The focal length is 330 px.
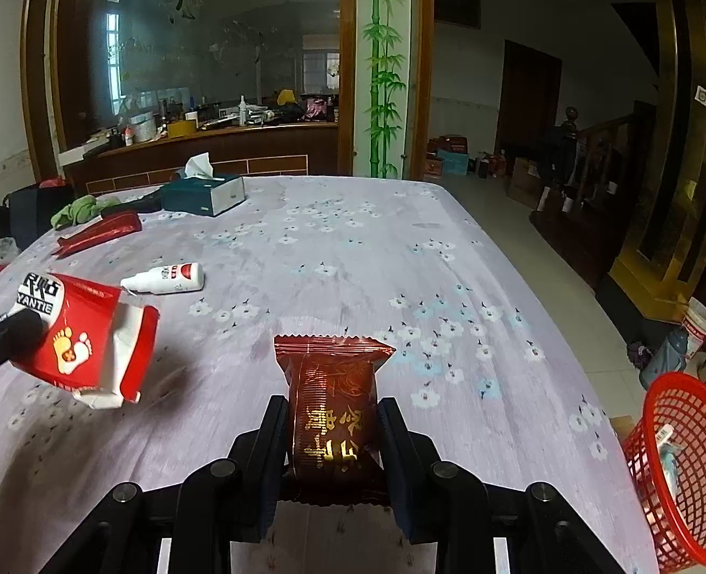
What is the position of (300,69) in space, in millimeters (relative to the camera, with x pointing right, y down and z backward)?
(-171, -788, -1001)

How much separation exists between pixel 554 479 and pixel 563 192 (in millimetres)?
3340

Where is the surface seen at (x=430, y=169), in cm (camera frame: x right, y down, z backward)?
(97.0, -145.5, -385.5)

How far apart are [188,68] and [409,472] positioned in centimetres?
141.8

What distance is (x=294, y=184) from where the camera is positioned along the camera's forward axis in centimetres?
66.5

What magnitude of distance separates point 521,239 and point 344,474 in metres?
2.779

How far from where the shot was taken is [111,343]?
0.143m

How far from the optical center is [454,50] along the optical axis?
346.1 centimetres

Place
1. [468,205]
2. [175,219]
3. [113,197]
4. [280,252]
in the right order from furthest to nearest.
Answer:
[468,205]
[113,197]
[175,219]
[280,252]

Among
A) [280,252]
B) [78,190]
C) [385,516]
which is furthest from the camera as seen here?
[78,190]

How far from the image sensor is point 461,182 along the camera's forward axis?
3.705 metres

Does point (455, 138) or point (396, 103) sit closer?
point (396, 103)

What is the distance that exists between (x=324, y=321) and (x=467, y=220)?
0.366m

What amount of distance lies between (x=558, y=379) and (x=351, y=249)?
0.286m

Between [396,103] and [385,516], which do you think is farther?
[396,103]

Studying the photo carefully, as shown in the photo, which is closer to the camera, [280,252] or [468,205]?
[280,252]

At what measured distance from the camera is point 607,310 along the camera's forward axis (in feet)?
5.474

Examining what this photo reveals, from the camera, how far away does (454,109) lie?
3919 mm

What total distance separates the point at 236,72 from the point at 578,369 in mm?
1308

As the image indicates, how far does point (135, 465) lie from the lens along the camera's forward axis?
0.528ft

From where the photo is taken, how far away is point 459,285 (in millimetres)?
363

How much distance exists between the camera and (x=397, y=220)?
519 millimetres

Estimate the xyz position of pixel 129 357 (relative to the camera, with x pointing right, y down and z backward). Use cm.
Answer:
(-12.2, 3.6, -14.8)
